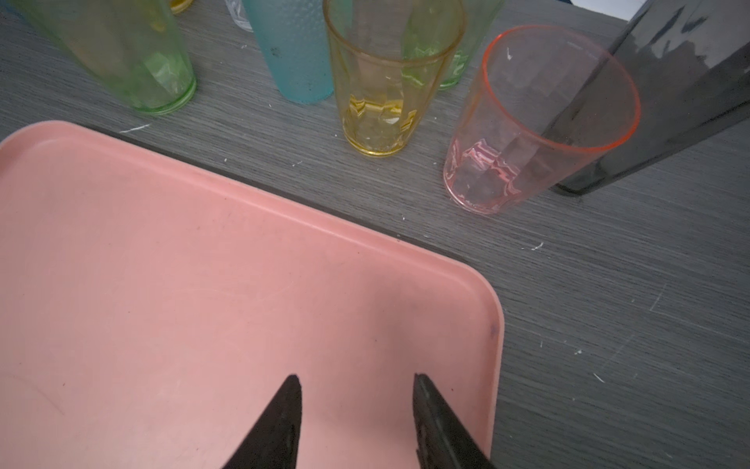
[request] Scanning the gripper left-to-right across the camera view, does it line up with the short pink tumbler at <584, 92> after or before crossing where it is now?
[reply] after
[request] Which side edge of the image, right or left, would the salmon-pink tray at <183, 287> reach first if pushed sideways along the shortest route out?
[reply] left
